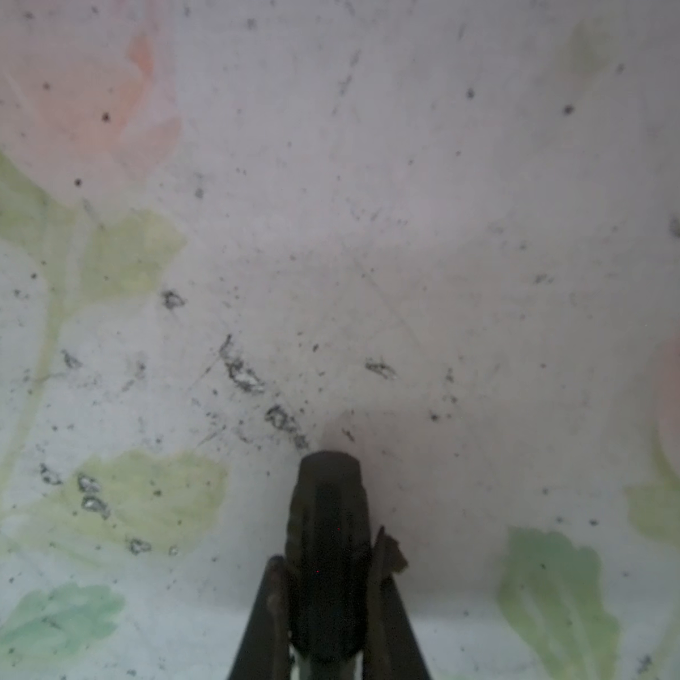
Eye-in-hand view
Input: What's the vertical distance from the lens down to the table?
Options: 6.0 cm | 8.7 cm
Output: 8.7 cm
